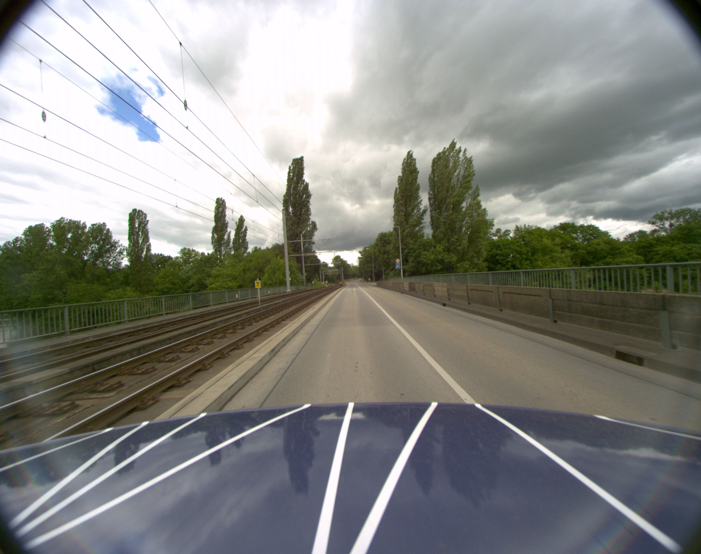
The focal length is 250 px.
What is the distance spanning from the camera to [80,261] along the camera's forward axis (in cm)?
5873

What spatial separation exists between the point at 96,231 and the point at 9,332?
84755mm

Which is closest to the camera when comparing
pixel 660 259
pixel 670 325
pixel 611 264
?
pixel 670 325

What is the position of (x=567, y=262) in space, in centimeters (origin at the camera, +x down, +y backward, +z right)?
(-367, -5258, 4613)

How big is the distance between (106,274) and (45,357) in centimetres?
8667

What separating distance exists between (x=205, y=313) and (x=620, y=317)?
16.0 meters

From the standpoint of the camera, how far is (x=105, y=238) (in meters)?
64.7

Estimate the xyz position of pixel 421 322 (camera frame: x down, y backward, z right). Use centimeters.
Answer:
(146, -835, 237)

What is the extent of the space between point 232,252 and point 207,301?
46.5 meters

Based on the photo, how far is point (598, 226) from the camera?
6271 centimetres

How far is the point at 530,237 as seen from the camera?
5647 cm

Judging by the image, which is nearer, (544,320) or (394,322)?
(544,320)

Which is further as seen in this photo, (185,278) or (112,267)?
(112,267)

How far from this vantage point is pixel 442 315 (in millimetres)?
9514

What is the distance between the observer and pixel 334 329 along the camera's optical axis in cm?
810

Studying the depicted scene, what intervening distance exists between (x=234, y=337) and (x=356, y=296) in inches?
556

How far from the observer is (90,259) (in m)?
63.4

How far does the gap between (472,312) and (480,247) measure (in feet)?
127

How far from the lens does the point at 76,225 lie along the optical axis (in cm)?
6391

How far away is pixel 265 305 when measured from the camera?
16800 millimetres

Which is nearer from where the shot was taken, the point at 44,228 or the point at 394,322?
the point at 394,322

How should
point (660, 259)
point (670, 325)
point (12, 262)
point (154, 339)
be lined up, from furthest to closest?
point (660, 259), point (12, 262), point (154, 339), point (670, 325)

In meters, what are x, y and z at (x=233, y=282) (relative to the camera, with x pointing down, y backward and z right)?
(0.54, -43.43, -20.85)
